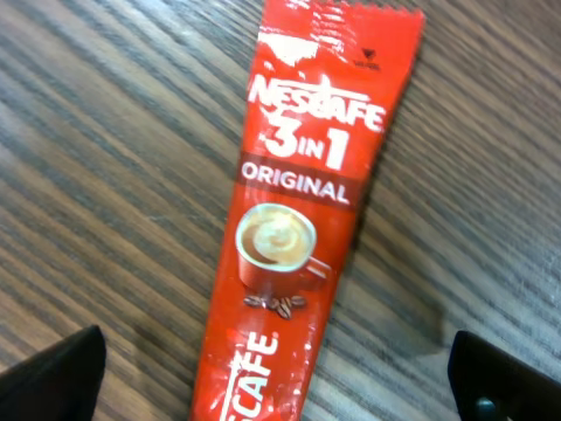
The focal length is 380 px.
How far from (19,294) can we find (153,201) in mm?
53

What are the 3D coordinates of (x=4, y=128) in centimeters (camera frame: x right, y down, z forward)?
(-7.4, -2.2, 10.0)

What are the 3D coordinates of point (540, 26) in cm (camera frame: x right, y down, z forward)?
(5.8, -4.1, 8.4)

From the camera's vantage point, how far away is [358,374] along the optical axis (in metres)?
0.11

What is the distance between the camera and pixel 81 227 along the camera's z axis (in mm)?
105

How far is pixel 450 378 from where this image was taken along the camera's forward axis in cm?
9.5

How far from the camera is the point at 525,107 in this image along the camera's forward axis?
8.8cm

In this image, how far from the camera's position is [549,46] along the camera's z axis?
85 millimetres

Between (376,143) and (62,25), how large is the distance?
82 millimetres

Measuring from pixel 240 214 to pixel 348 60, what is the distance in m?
0.04

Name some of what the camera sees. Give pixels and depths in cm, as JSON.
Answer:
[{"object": "sachet", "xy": [292, 234], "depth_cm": 8.8}]

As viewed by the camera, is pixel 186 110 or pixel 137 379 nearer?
pixel 186 110

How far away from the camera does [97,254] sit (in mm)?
106

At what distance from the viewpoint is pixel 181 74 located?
0.09m

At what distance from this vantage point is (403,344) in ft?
0.34
